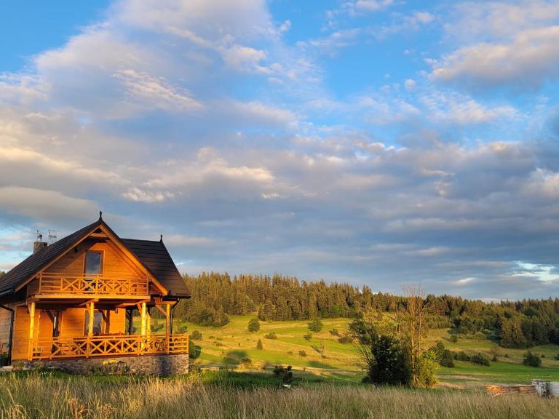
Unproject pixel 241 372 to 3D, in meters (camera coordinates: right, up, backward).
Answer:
(-1.78, -7.61, -23.41)

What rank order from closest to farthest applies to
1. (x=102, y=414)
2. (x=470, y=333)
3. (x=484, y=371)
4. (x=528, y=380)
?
(x=102, y=414) → (x=528, y=380) → (x=484, y=371) → (x=470, y=333)

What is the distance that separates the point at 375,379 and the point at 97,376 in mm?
12395

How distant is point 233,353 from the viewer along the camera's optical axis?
43.4 m

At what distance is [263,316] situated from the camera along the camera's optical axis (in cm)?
7844

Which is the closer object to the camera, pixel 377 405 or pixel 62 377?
pixel 377 405

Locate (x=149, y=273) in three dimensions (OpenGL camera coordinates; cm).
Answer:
(-655, -322, -2539)

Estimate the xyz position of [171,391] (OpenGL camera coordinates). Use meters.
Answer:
(-2.01, -3.39, -9.36)

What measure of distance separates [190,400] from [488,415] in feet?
17.1

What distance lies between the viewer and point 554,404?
428 inches

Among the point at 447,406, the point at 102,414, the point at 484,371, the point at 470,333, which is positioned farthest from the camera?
the point at 470,333

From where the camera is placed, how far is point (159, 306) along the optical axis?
2663 centimetres

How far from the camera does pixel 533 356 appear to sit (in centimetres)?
5064

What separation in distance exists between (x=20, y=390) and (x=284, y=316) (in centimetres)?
7261

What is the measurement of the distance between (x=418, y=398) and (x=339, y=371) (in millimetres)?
27224

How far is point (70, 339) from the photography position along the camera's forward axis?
2227 centimetres

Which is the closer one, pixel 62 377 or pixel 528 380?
pixel 62 377

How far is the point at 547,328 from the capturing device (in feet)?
220

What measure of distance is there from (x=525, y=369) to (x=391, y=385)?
31666 millimetres

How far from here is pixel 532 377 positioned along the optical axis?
3922cm

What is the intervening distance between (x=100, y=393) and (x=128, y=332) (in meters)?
21.6

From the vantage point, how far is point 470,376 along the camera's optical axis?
37.5 m

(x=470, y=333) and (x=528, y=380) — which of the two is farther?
(x=470, y=333)
